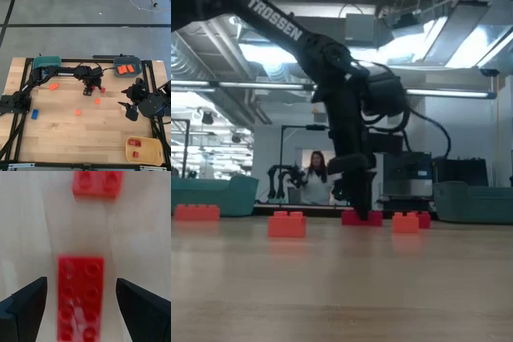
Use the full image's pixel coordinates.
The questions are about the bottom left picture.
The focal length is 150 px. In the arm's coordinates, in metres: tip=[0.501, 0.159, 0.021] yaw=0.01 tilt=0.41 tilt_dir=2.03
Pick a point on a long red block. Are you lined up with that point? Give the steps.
Long red block: at (80, 297)
Where the gripper would land: (80, 284)
Error right in the picture ~ 0.001 m
Error up in the picture ~ -0.006 m
Picture right, in the arm's axes = (cos(yaw), sin(yaw)) = (cos(0.01), sin(0.01)) = (1.000, 0.010)
Picture up, in the arm's axes = (-sin(yaw), cos(yaw)) = (-0.010, 1.000)
Move = error right * picture right + error up * picture up = 0.001 * (1.000, 0.010) + (-0.006) * (-0.010, 1.000) = (0.001, -0.006) m
Goal = tip + move = (0.501, 0.159) + (0.001, -0.006) = (0.502, 0.153) m
Length of the move = sqrt(0.001**2 + (-0.006)**2) = 0.006 m
Lined up (within 0.02 m)? 0.006 < 0.02, so yes
